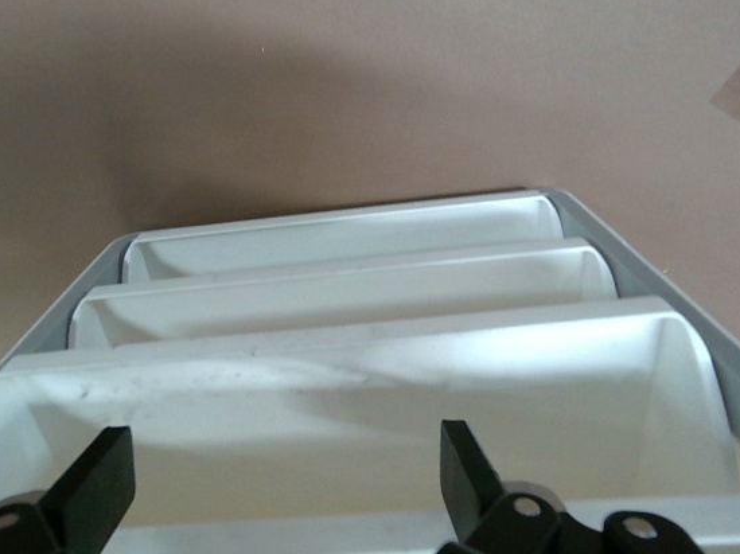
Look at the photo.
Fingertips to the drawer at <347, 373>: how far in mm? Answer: 35 mm
